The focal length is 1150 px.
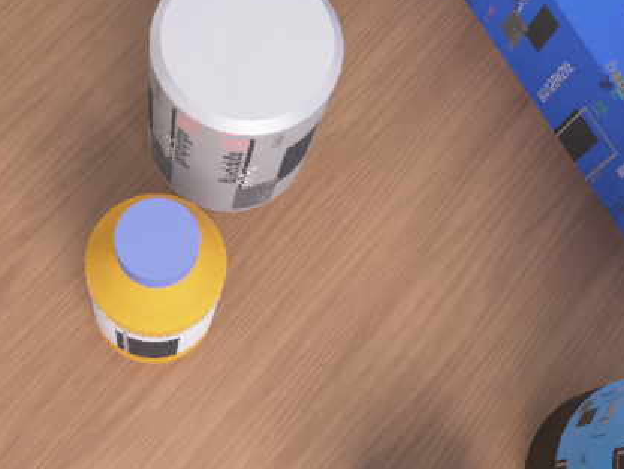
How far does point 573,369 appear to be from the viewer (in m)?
0.53

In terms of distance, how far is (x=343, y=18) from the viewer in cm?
55.9

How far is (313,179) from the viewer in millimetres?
535

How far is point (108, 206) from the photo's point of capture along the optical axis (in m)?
0.52

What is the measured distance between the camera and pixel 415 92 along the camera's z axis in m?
0.55
